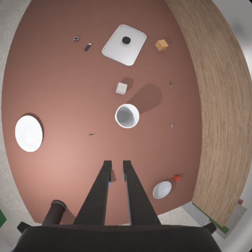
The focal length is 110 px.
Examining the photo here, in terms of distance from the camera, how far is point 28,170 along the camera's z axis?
0.40 m

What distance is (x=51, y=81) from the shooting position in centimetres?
41.3

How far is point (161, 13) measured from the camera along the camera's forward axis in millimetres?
524

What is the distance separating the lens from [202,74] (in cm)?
54.2

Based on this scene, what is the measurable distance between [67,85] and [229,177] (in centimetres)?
92.7

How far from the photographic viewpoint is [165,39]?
53.1 cm

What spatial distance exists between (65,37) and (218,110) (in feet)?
2.91

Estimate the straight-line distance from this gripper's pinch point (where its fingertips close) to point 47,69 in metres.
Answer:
0.55

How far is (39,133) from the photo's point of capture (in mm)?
401

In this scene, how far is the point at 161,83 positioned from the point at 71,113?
453 millimetres

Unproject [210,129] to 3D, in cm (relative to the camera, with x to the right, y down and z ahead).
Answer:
(50.0, 1.7, 54.9)

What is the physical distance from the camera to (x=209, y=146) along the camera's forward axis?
563 mm

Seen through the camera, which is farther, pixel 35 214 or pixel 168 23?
pixel 168 23

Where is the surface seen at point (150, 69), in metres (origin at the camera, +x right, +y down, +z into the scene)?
(0.129, -0.281, 0.515)

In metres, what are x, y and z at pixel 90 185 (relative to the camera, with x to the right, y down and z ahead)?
(-0.163, 0.286, 0.479)

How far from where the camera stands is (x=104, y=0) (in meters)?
0.43

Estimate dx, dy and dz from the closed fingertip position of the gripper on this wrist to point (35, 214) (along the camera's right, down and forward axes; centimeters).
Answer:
(-54.7, 53.8, 28.9)

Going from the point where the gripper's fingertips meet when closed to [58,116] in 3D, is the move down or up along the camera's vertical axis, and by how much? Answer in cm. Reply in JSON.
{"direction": "up", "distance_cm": 8.3}

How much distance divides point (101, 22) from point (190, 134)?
802 mm

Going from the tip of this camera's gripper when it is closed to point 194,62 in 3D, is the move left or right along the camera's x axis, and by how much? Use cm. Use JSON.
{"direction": "right", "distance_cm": 46.2}

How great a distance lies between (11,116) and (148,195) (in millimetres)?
854

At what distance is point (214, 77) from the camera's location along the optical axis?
45.9 centimetres

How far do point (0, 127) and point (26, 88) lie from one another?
5.214 feet

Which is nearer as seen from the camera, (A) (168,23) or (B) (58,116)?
(B) (58,116)

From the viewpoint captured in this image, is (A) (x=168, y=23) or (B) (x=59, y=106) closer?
(B) (x=59, y=106)
